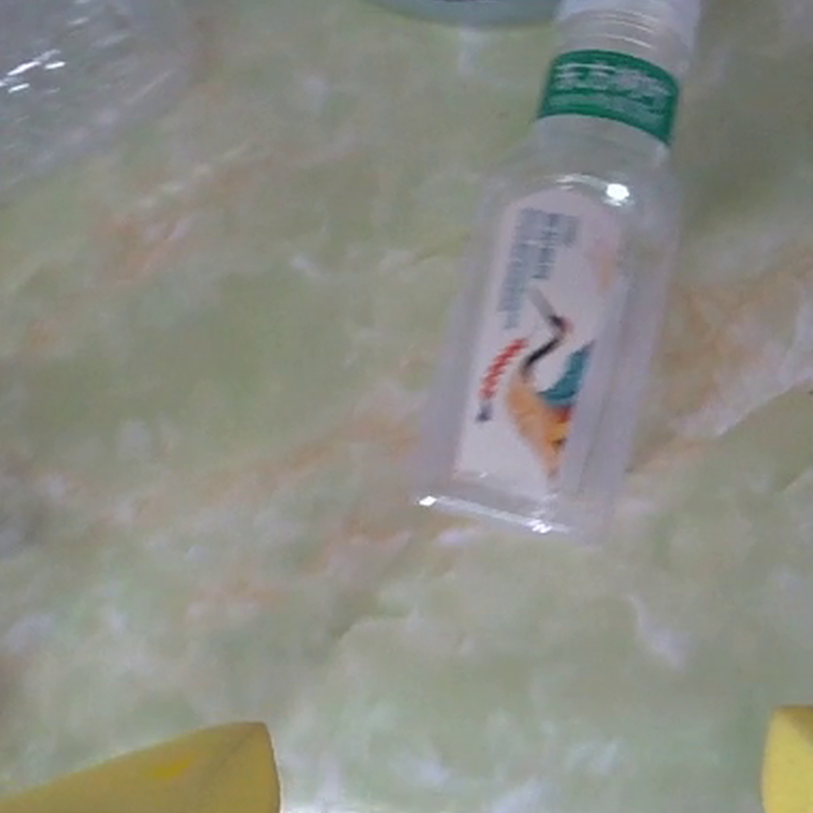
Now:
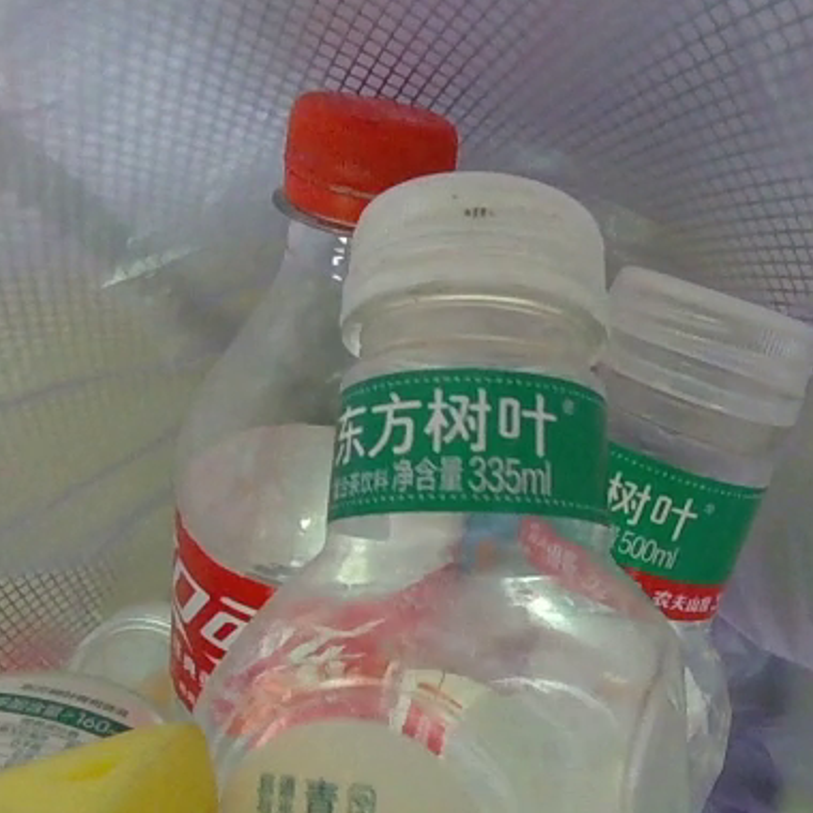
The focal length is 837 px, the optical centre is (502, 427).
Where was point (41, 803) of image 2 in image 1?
on the gripper
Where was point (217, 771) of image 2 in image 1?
moved
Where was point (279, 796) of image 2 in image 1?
moved
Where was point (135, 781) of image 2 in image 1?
on the gripper
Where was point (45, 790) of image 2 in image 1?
on the gripper
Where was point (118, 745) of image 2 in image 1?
on the gripper
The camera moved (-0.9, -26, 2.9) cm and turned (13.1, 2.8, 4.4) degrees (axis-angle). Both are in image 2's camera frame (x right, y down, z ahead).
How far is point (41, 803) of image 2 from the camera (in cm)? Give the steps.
In image 1: it moves with the camera, so can't triangulate
Estimated depth ≈ 7.2 cm
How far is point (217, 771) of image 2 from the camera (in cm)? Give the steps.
In image 1: it moved, so can't triangulate
Estimated depth ≈ 9.0 cm
